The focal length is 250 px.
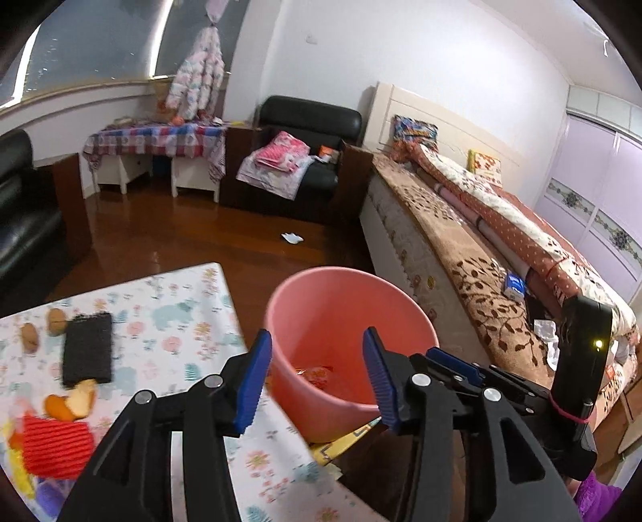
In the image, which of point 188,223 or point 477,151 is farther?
point 477,151

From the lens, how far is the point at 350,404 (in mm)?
205

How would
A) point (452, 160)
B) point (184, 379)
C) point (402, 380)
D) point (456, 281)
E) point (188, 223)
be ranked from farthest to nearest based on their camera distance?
point (452, 160)
point (188, 223)
point (456, 281)
point (184, 379)
point (402, 380)

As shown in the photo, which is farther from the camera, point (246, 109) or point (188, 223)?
point (246, 109)

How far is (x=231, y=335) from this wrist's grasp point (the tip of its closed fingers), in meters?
0.180

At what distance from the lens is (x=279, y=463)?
17.5cm

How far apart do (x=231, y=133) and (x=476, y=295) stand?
1.486m

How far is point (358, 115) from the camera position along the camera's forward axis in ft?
5.620

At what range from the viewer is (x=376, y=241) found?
119.4 cm

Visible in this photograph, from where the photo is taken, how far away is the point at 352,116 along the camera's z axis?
1693 mm

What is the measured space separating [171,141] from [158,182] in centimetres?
63.4

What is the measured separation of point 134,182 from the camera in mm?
1672

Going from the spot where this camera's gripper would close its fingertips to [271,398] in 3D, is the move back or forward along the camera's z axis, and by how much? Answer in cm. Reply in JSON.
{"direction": "forward", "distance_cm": 9.4}

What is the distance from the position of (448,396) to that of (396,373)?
0.88 inches

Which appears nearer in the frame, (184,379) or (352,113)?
(184,379)

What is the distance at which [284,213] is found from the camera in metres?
1.559

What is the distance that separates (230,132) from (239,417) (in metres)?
1.579

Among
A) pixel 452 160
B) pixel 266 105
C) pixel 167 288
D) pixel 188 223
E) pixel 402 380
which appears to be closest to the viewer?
pixel 402 380

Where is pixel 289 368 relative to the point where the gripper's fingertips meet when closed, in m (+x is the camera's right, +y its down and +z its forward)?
(-0.028, 0.057, 0.093)

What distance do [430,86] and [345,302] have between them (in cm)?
223.8

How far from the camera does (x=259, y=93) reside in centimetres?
160.4

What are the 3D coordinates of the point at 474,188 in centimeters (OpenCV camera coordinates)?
(67.1, -36.2, 86.6)

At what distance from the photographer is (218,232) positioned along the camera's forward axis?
4.371 feet

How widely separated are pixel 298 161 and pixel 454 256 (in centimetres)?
113.0

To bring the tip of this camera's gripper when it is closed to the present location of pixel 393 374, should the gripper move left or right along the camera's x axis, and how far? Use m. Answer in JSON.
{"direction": "right", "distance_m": 0.027}

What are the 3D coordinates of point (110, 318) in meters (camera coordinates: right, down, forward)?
(-0.264, 0.058, 0.227)

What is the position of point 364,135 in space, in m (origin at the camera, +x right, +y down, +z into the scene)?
(0.375, -1.114, 1.769)
